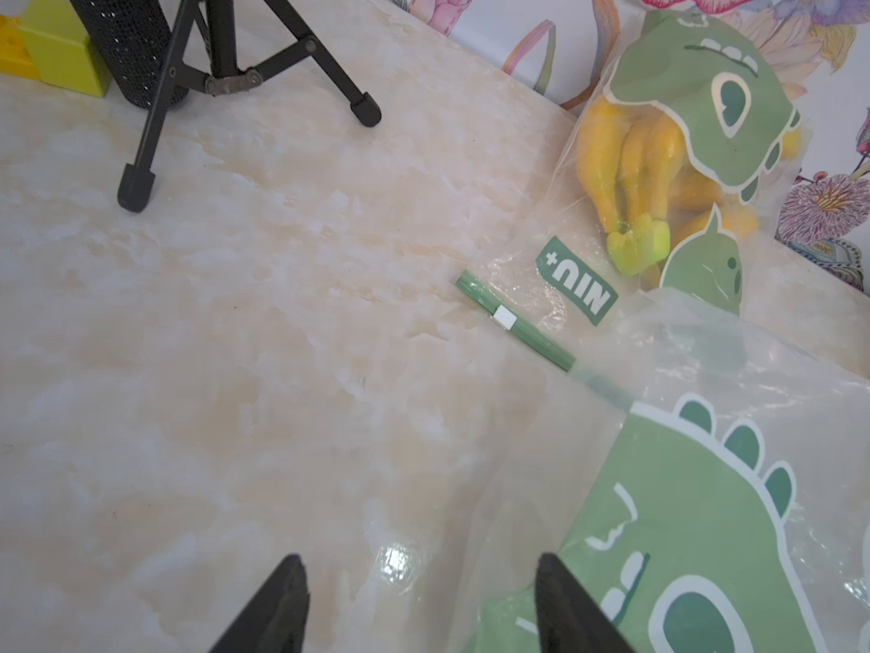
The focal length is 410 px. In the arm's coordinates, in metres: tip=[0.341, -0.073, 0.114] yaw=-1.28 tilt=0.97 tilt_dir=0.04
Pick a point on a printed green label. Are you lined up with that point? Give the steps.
Printed green label: pixel (567, 272)
Going straight down, the gripper lands at: (343, 572)
Error right in the image: about 0.127 m
Error up in the image: about 0.163 m
Image right, in the arm's axes = (cos(yaw), sin(yaw)) = (cos(-1.28), sin(-1.28)) = (0.287, -0.958)
Image up, in the arm's axes = (-sin(yaw), cos(yaw)) = (0.958, 0.287)
Move = error right * image right + error up * image up = 0.127 * (0.287, -0.958) + 0.163 * (0.958, 0.287) = (0.193, -0.075) m
Target = tip + move = (0.341, -0.073) + (0.193, -0.075) = (0.534, -0.148) m
Length of the move = sqrt(0.193^2 + (-0.075)^2) = 0.207 m
Lined up (within 0.02 m)? 0.207 >= 0.02, so no
